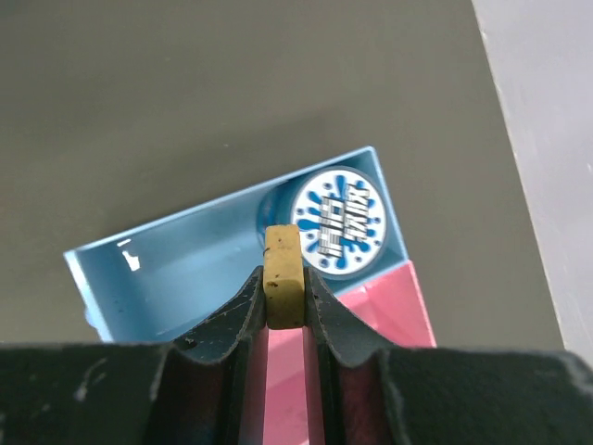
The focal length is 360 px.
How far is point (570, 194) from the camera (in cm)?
32.3
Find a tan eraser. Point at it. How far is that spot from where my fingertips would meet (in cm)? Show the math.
Where the fingertips would meet: pixel (287, 275), depth ≈ 14.9 cm
Tan eraser: pixel (283, 261), depth ≈ 13.4 cm
Ahead = object depth − fingertip depth = 13.4 − 14.9 = -1.5 cm
Right of the fingertips ≈ -0.1 cm
Down from the fingertips ≈ -0.7 cm
Straight-line distance = √(ahead² + right² + down²) = √((-1.5)² + (-0.1)² + (-0.7)²) = 1.7 cm
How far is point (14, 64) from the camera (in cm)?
20.4
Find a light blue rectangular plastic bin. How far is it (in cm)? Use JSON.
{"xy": [151, 280], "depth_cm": 23.3}
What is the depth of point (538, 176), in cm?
34.2
